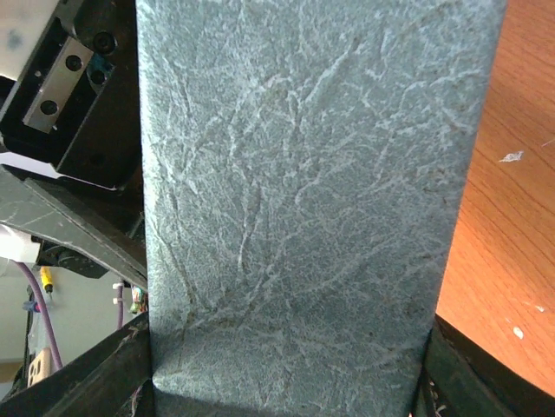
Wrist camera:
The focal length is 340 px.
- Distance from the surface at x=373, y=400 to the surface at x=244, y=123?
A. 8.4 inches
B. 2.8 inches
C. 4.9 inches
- B
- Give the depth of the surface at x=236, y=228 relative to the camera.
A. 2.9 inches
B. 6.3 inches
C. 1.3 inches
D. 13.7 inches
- A
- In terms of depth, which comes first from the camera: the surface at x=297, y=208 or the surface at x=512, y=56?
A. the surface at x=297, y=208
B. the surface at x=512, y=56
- A
